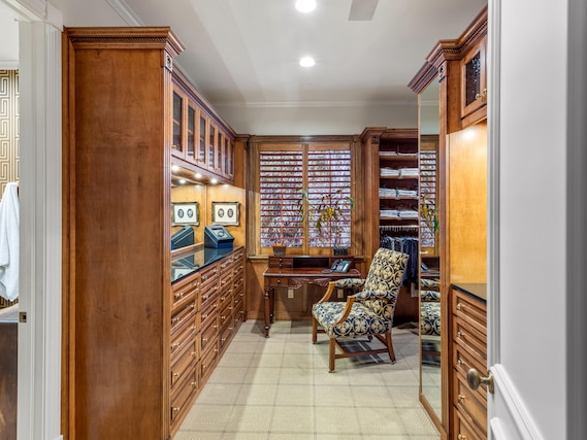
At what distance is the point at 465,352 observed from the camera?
1.78 meters

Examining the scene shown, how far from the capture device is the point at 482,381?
888mm

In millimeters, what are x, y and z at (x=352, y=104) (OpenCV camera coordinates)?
(769, -1506, 4356)

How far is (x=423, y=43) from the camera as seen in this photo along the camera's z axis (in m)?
2.92

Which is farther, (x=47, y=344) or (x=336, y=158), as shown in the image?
(x=336, y=158)

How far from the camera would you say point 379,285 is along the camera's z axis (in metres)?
3.19

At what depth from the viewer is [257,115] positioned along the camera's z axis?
4.43m

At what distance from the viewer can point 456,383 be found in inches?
75.7

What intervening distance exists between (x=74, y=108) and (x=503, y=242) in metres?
2.15

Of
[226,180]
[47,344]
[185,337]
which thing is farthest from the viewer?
[226,180]

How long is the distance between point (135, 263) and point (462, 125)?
202 cm

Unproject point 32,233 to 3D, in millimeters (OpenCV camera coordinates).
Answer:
(-1308, 67, 1742)

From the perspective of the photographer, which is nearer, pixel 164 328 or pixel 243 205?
pixel 164 328

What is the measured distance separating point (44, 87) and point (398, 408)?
295 cm

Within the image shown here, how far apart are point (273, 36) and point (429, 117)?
57.1 inches

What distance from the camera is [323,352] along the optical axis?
3358mm

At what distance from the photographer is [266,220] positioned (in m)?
4.33

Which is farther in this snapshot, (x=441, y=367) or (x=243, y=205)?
(x=243, y=205)

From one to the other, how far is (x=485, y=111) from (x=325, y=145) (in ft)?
8.99

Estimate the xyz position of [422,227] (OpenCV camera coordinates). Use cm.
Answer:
(95, 5, 245)

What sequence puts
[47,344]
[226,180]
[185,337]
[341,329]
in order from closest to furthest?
[47,344] → [185,337] → [341,329] → [226,180]

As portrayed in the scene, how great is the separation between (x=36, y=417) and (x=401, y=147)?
422 centimetres

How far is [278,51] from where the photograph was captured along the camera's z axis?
3007 millimetres
